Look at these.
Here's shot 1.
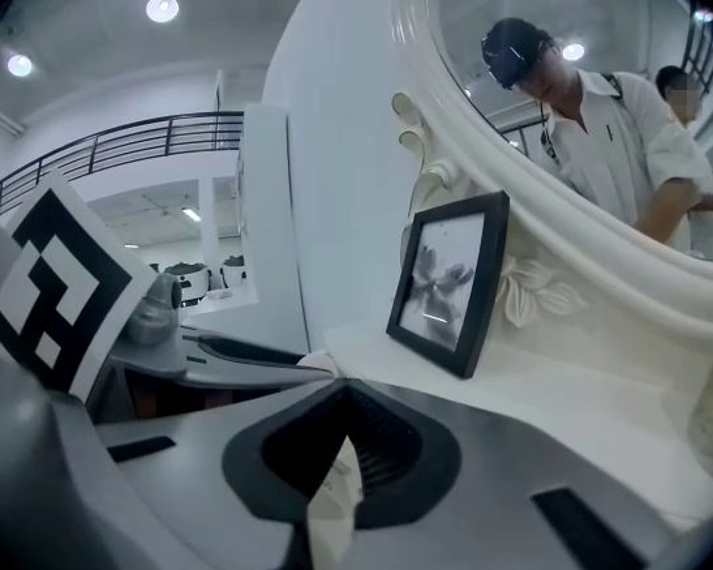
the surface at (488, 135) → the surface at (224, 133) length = 385cm
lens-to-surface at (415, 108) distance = 20cm
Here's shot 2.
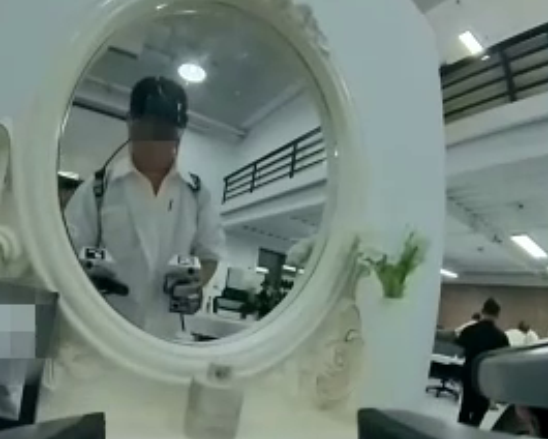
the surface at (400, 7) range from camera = 88cm
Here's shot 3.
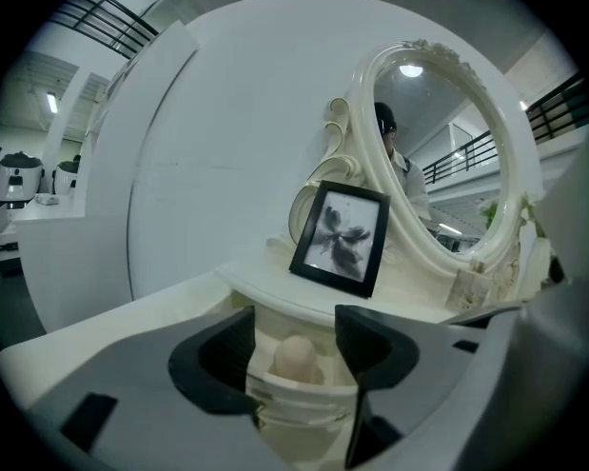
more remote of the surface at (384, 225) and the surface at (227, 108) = the surface at (227, 108)
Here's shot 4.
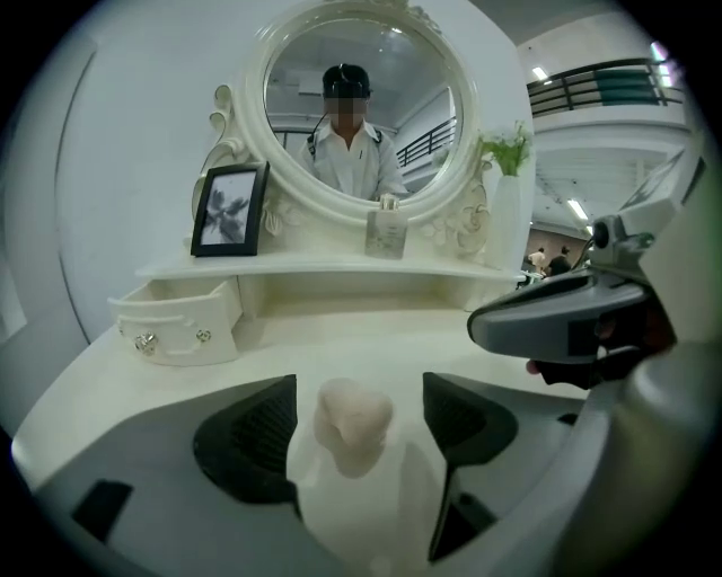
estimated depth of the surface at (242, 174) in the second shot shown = 51cm
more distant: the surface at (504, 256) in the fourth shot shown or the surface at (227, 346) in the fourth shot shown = the surface at (504, 256) in the fourth shot shown
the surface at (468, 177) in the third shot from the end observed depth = 277cm
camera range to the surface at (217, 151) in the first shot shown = 226cm
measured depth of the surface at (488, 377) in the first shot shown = 13cm
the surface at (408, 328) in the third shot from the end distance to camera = 68cm
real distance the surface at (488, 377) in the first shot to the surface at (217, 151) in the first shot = 372cm
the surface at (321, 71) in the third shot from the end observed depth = 58cm
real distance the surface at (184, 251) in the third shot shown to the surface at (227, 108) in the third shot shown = 45cm
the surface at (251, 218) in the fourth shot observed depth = 21cm
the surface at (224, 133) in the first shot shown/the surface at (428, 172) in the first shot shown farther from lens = the surface at (224, 133) in the first shot shown
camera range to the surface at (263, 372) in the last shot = 15cm
